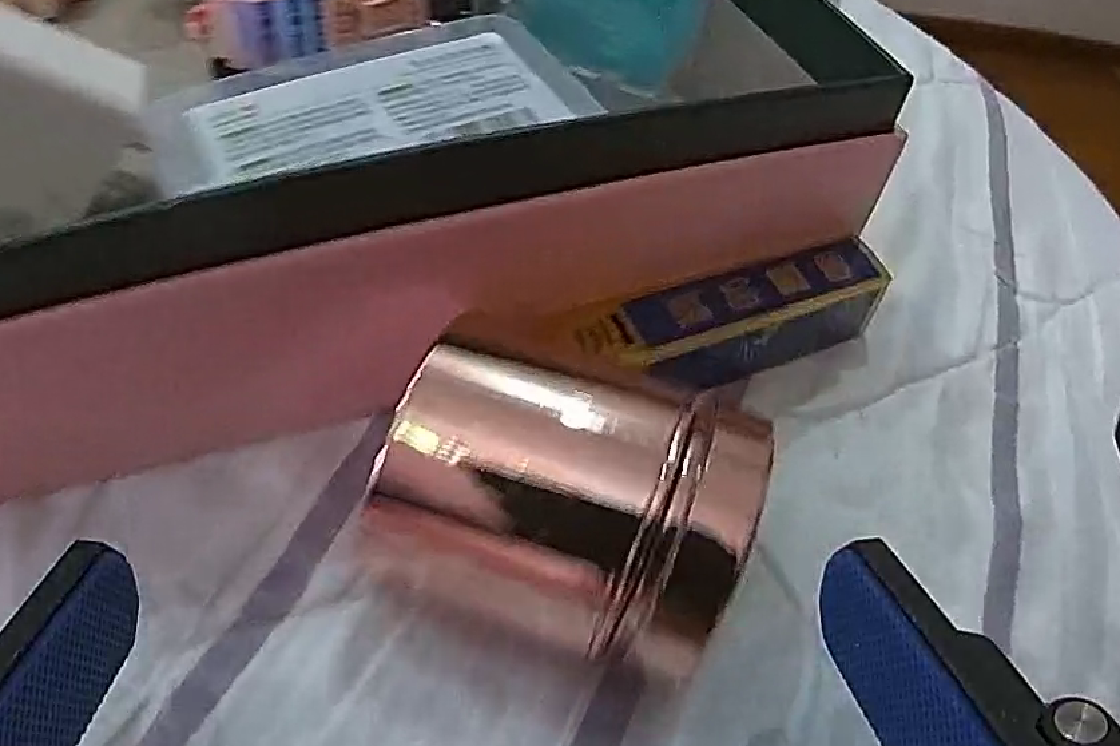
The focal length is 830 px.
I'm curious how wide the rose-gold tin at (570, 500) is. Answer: 51mm.
